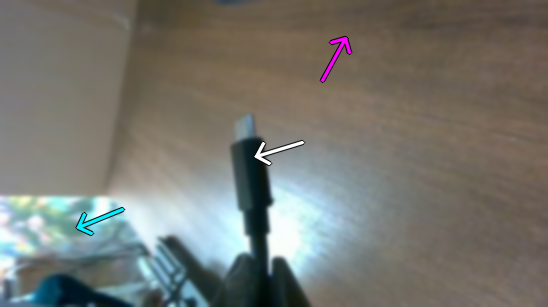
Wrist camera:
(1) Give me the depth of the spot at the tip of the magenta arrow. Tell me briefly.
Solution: Estimated at 0.302 meters.
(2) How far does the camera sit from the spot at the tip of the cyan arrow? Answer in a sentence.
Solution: That's 2.370 meters.
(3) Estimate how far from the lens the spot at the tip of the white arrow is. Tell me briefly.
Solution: Around 0.101 meters.
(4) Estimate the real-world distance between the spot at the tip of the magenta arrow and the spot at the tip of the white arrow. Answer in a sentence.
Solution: The distance is about 0.238 meters.
